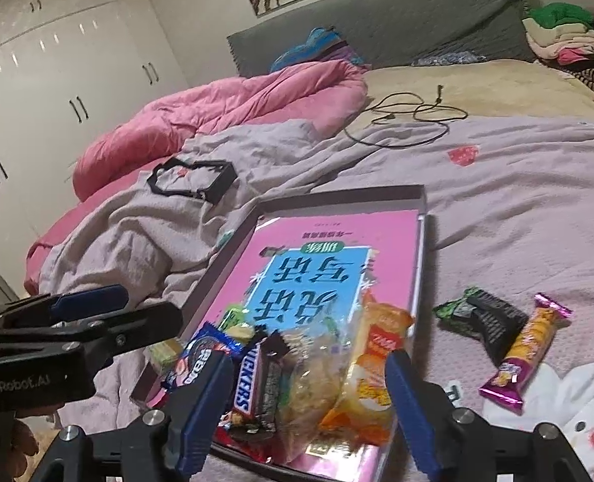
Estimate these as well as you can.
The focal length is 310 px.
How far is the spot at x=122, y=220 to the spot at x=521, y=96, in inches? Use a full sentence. The direct distance between the spot at x=122, y=220 and the spot at x=521, y=96 works out to 39.5 in.
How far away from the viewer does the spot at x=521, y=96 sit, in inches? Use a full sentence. Measured from the camera, the spot at x=521, y=96 is 25.2 in away.
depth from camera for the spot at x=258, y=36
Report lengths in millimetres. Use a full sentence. In this image, the depth of the spot at x=258, y=36 is roughly 1985 mm.
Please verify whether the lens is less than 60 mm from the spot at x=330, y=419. No.
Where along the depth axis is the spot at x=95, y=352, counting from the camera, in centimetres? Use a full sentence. The estimated depth of the spot at x=95, y=352 from the camera is 9.0 cm.
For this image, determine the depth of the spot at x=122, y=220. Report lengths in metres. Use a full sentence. Measured from the camera, the spot at x=122, y=220 is 0.411 m away.
